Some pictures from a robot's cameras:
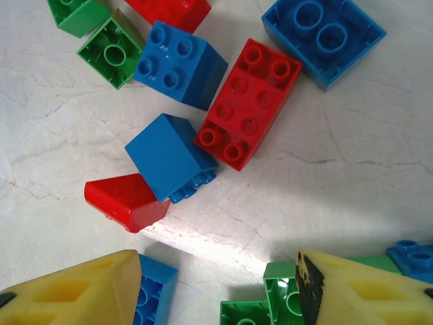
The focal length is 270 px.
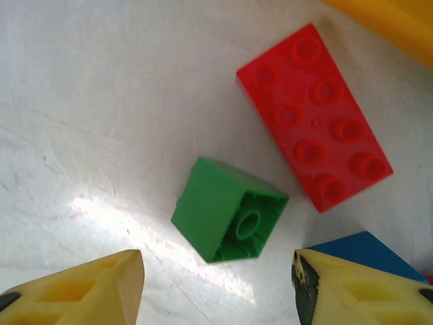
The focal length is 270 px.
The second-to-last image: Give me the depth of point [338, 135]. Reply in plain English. That's 14 cm.
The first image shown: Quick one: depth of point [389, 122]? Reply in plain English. 14 cm or so.
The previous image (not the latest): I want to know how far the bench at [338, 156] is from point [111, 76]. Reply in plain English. I get 15 cm.
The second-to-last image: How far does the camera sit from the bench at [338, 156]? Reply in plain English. About 15 cm from the camera.
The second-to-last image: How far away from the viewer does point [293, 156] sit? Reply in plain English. The camera is 15 cm from point [293, 156].
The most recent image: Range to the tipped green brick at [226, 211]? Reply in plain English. It's roughly 9 cm from the lens.
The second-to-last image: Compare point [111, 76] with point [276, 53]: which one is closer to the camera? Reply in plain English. Point [276, 53] is closer.
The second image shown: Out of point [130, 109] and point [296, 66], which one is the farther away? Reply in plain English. Point [130, 109], it's more distant.
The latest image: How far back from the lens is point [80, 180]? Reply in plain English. Estimated at 13 cm.
